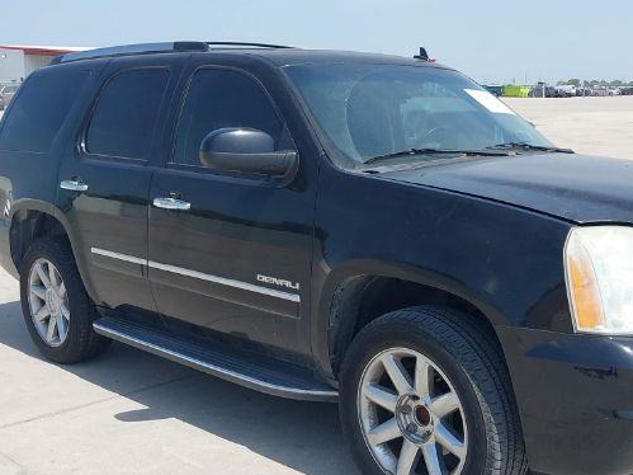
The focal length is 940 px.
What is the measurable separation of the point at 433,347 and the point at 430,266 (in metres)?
0.31

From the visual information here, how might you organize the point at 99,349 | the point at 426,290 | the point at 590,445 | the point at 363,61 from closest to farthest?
the point at 590,445 < the point at 426,290 < the point at 363,61 < the point at 99,349

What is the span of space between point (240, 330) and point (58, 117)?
2.21m

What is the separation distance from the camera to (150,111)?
526 centimetres

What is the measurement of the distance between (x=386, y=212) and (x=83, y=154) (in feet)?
8.26

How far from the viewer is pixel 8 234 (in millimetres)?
6454

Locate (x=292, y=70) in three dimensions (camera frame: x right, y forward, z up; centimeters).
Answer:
(-12, 457, 81)

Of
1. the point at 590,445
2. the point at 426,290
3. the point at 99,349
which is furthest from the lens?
the point at 99,349

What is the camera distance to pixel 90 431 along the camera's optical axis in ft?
15.9

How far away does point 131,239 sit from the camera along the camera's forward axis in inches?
205

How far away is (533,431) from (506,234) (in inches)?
28.1

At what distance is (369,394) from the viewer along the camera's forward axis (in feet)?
12.7

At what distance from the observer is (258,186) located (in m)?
4.43

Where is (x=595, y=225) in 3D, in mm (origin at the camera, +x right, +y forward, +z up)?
(998, 3348, 43)

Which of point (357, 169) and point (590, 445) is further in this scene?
point (357, 169)

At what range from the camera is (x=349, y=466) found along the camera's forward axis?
4317mm

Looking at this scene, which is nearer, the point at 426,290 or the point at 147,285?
the point at 426,290

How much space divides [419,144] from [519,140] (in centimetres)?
71

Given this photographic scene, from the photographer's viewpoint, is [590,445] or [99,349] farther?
[99,349]

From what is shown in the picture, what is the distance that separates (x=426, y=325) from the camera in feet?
11.8

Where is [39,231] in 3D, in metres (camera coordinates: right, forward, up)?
(-1.85, 6.36, 0.04)

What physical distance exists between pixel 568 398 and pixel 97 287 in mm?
3220

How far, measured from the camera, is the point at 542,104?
55.5m
